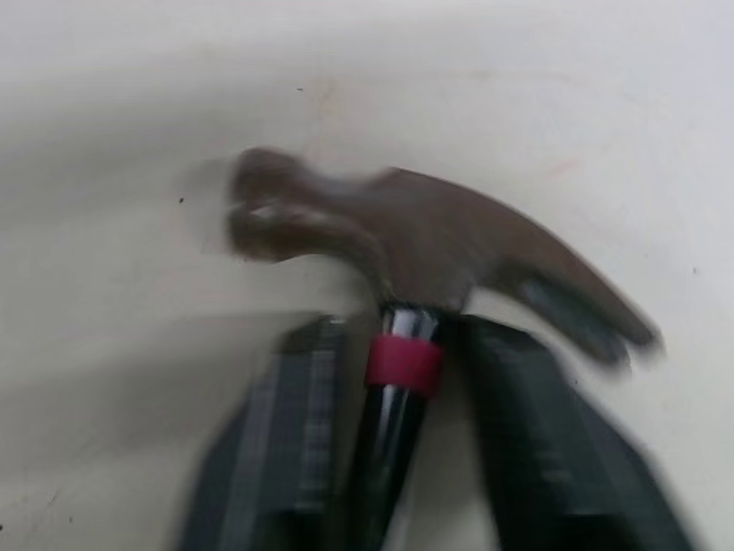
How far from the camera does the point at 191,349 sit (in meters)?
0.10

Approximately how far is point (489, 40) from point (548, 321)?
7.3 cm

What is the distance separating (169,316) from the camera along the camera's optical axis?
10.6cm

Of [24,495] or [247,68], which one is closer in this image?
[24,495]

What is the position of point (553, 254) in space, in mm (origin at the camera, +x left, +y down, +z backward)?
(-33, -4, -105)

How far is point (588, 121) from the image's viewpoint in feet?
0.43

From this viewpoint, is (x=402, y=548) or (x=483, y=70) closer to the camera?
(x=402, y=548)

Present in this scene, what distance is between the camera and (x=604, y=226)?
118 mm

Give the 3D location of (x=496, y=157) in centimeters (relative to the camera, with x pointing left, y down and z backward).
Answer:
(-2.7, -2.5, -12.4)

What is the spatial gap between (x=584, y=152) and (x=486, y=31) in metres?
0.04

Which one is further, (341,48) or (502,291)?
(341,48)

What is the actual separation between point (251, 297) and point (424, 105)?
0.190ft

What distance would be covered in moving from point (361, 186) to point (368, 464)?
5.1cm

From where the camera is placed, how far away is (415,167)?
4.72 inches

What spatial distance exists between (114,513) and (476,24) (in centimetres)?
13.0

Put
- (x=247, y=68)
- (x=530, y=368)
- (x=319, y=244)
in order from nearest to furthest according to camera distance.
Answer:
(x=530, y=368)
(x=319, y=244)
(x=247, y=68)

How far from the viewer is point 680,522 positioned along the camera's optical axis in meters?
0.06

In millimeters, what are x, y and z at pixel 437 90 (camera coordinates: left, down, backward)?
(-16, -41, -130)

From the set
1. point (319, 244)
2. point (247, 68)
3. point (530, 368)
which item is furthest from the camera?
point (247, 68)

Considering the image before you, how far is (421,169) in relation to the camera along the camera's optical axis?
0.12 metres

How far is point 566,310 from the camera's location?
0.10 metres

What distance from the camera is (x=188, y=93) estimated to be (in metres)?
0.12
